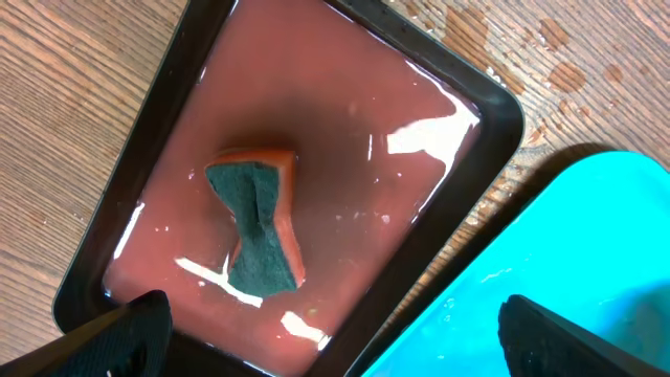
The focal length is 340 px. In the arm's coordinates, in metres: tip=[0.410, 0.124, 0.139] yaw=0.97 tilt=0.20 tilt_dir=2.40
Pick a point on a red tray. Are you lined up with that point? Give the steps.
Red tray: pixel (345, 157)
Going straight down, the gripper lands at: (329, 185)
Error right in the image ≈ 0.010 m
Error up in the image ≈ 0.019 m
Image right, in the arm's axes = (cos(yaw), sin(yaw)) = (cos(0.97), sin(0.97)) = (0.565, 0.825)
Image up, in the arm's axes = (-sin(yaw), cos(yaw)) = (-0.825, 0.565)
Move = error right × image right + error up × image up = 0.010 × (0.565, 0.825) + 0.019 × (-0.825, 0.565) = (-0.010, 0.019) m
Goal = tip + move = (0.410, 0.124) + (-0.010, 0.019) = (0.400, 0.143) m
Distance to move = √((-0.010)² + 0.019²) = 0.021 m
Lined up (within 0.02 m)? 0.021 ≥ 0.02, so no
